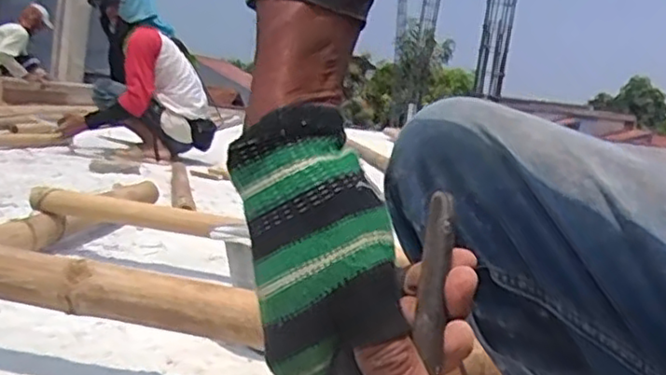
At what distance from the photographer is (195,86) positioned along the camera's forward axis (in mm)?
2584

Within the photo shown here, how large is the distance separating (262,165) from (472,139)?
19.5cm

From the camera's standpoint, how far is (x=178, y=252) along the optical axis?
1.37 meters

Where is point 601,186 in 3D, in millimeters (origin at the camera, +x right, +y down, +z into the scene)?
(167, -1, 413)

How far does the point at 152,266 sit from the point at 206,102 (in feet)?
4.80

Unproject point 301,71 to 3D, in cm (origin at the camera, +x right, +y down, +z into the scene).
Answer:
(-1.5, -5.6, 31.7)

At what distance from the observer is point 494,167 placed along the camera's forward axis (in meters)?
0.43

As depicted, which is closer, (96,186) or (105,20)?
(96,186)

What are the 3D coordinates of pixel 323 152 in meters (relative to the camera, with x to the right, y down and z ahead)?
(-0.004, -0.016, 0.303)

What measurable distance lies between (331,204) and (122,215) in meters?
1.04

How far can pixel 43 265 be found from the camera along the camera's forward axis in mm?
745

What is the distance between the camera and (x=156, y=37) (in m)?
2.53

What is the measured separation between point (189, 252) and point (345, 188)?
1132mm

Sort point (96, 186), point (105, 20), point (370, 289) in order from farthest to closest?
point (105, 20)
point (96, 186)
point (370, 289)

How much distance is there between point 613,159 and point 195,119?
2.32m

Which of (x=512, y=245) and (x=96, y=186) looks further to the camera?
(x=96, y=186)

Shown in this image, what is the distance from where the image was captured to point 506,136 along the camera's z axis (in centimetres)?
44.0

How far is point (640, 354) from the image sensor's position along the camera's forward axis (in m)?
0.39

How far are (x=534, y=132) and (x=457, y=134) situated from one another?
0.168 ft

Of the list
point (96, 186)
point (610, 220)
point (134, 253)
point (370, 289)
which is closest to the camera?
point (370, 289)

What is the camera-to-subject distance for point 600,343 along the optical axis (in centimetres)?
40.4

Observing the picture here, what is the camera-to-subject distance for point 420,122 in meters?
0.46
